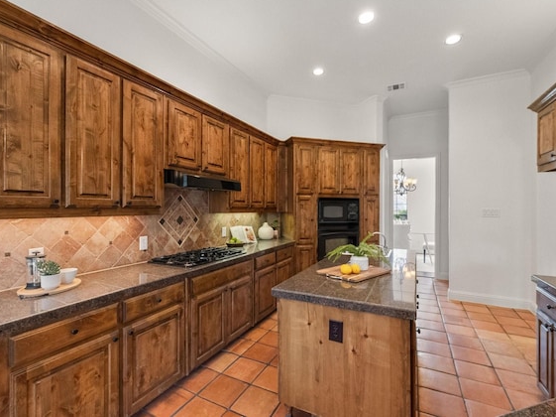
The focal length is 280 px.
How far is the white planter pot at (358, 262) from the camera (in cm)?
215.6
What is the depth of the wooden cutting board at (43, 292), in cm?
163.0
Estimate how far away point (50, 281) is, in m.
1.644
